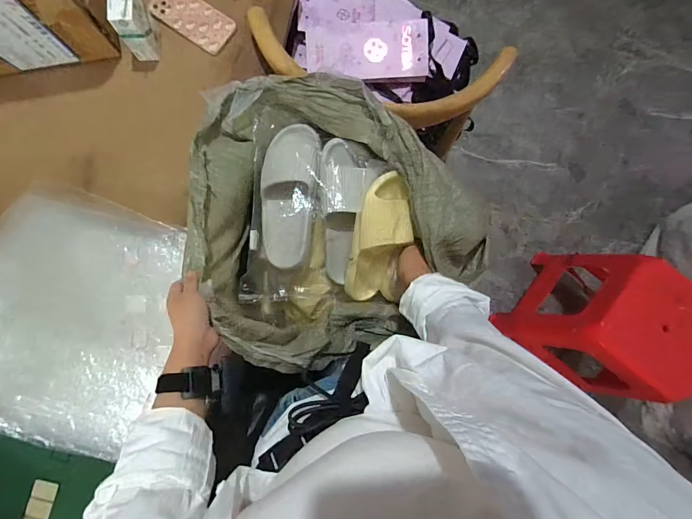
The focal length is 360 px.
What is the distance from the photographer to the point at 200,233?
54.0cm

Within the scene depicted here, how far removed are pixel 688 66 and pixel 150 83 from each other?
1.72 meters

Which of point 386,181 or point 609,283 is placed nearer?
point 386,181

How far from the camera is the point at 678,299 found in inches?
33.22

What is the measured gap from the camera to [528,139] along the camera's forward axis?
4.343 ft

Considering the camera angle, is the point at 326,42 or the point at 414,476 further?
the point at 326,42

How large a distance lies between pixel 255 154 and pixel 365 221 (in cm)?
24.0

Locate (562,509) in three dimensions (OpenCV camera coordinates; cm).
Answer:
(10.4, 12.0, 17.6)

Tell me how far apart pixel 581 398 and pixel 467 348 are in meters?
0.12

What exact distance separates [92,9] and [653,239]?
1.67 meters

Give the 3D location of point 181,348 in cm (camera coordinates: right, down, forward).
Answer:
(-20.0, 10.8, 44.1)

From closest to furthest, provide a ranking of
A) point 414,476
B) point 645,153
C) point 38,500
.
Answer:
point 414,476
point 38,500
point 645,153

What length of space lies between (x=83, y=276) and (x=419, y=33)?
79.8cm

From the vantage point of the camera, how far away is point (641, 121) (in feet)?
4.47

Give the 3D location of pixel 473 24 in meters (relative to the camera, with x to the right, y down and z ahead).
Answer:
(0.507, -0.935, 1.449)

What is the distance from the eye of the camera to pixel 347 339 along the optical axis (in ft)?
2.16

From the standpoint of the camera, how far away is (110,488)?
1.149 ft

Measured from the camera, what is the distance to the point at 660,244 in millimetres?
1248

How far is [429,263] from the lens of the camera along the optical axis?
24.16 inches

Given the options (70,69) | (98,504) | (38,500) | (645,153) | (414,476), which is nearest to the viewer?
(414,476)

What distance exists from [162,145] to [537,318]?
1.07m

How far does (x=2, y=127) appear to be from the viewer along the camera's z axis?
0.66 m

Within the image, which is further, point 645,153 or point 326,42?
point 645,153
